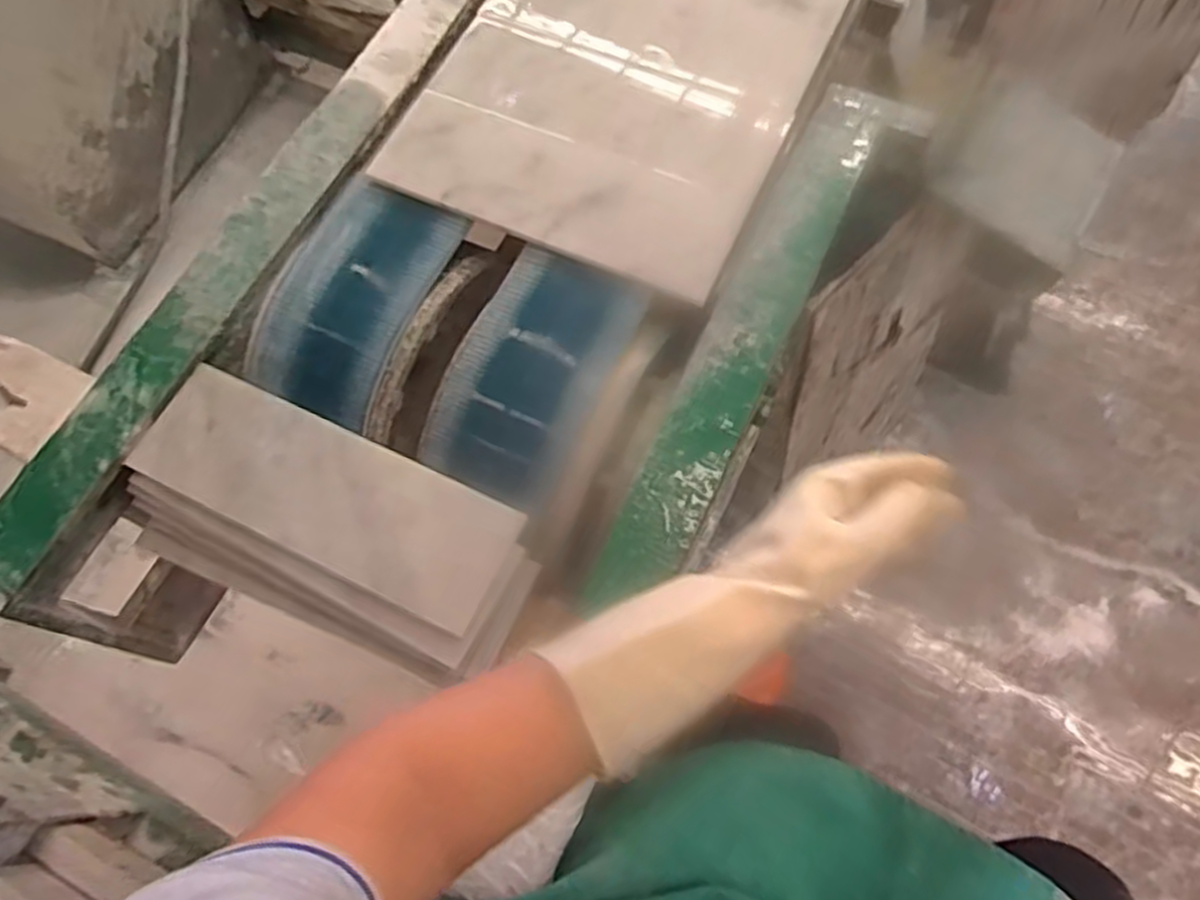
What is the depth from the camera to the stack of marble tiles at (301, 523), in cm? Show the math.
Edge pixels: (133, 449), (509, 625)
Actual size parallel to the image plane ~ 32.1 cm
Size in pixels = sqrt((509 - 133)**2 + (625 - 449)**2) = 415 px
Focal length ~ 790 px
Distance = focal length * actual size / size in pixels = 790 * 32.1 / 415 = 61.1 cm
